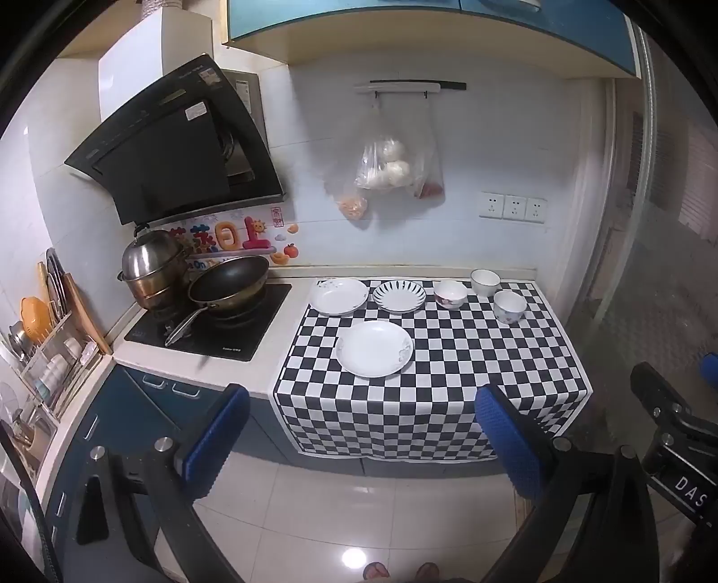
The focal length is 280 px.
- viewer distance to the flower-patterned bowl at pixel <450, 293> (millimetres): 912
- sensor-to-wok at pixel <229, 283> distance (millimetres): 966
- nearest pick (the black-and-white checkered cloth at pixel <448, 359>, the stove at pixel <211, 325>): black-and-white checkered cloth
- depth reading for the striped-rim plate at pixel <399, 296> (millimetres): 951
- more distant of the steel pot at pixel <152, 269> / the range hood at pixel <175, 144>: steel pot
- depth reading for the point at <431, 152> (millimetres): 706
- distance from the point at <238, 231> to the striped-rim plate at pixel <399, 296> (millimetres): 700
